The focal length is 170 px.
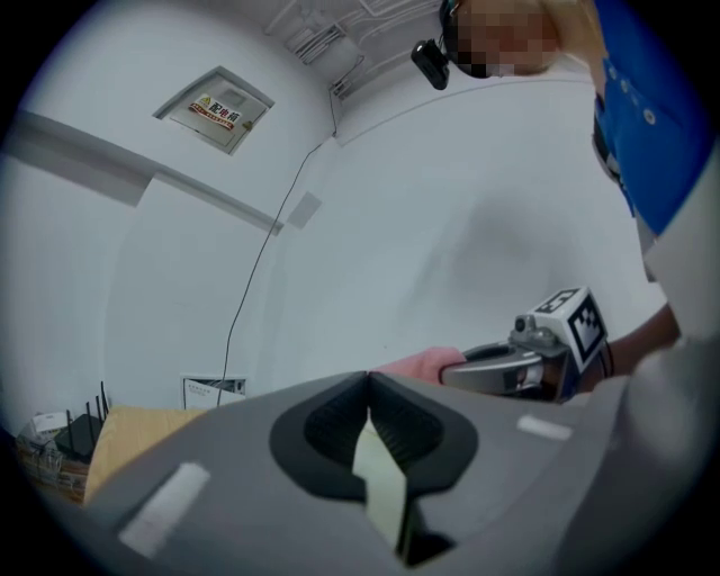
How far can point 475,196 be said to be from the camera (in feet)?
1.283

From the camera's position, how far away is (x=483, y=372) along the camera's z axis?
0.429 ft

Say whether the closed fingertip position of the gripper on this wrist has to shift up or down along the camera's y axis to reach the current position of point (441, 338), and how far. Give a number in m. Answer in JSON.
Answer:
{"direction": "down", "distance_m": 0.066}

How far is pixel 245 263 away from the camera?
2.255 ft

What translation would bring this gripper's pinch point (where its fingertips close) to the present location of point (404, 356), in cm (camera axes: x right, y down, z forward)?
(9.5, 12.2, 29.6)

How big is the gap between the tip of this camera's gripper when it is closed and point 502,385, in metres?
0.130

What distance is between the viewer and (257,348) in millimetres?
704

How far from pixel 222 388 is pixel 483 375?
0.878 metres

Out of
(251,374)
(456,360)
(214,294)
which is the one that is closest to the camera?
(456,360)

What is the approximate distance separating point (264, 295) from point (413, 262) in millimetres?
687

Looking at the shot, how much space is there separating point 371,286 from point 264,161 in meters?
0.842

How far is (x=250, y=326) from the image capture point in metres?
0.691

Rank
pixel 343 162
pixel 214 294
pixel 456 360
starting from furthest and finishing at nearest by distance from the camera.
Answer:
pixel 343 162 → pixel 214 294 → pixel 456 360

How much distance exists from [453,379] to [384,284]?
36.7 centimetres

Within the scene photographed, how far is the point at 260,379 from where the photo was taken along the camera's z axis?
27.31 inches

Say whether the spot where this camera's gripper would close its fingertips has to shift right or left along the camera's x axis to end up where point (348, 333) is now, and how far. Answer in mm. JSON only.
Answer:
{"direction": "left", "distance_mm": 57}

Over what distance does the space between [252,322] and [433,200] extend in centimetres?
87.6

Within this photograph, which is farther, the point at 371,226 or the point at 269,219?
the point at 269,219

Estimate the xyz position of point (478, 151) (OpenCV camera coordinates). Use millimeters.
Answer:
(378, -447, 406)

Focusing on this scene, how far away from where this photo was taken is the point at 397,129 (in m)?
0.657

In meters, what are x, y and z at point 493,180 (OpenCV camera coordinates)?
(0.368, -0.303, 0.367)

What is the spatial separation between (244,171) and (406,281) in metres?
0.866

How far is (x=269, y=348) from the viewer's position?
2.435 feet

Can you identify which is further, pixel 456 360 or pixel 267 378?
pixel 267 378

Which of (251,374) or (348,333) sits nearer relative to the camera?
(348,333)

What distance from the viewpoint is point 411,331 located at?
41.3cm

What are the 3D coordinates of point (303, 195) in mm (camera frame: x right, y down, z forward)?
(-303, -461, 767)
